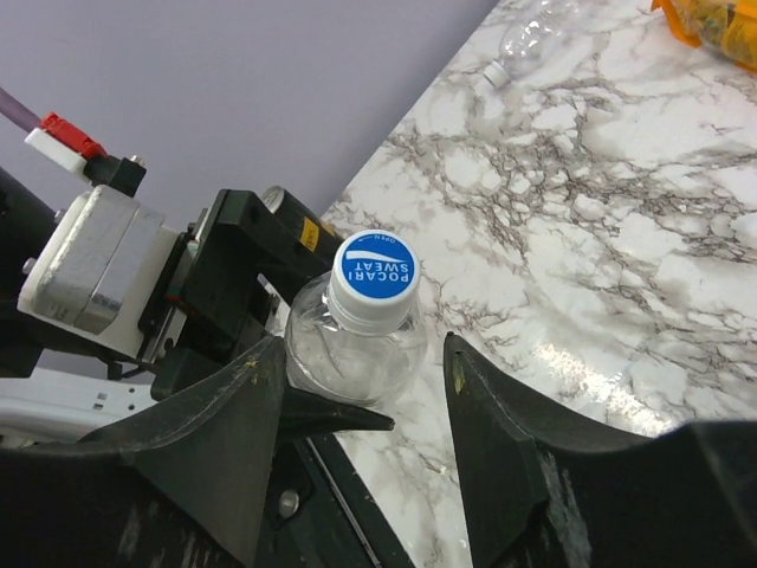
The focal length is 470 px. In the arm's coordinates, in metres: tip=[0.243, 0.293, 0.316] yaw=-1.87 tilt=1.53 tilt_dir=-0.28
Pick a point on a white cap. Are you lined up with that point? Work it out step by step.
White cap: pixel (374, 281)
Where the gripper would land, going straight down: (600, 511)
Error right in the picture ≈ 0.009 m (as if seen from straight overhead; perspective puts the point's pixel left of the landing spot)
Error up in the picture ≈ 0.018 m
Picture right, in the arm's axes = (cos(yaw), sin(yaw)) = (cos(-1.87), sin(-1.87)) = (-0.295, -0.956)
Picture up, in the arm's axes = (-sin(yaw), cos(yaw)) = (0.956, -0.295)
Move = error right · picture right + error up · picture up = 0.009 · (-0.295, -0.956) + 0.018 · (0.956, -0.295) = (0.015, -0.014) m
Target = tip + move = (0.243, 0.293) + (0.015, -0.014) = (0.258, 0.279) m
Distance to move = √(0.015² + (-0.014)²) = 0.021 m
Lined up (within 0.02 m)? 0.021 ≥ 0.02, so no
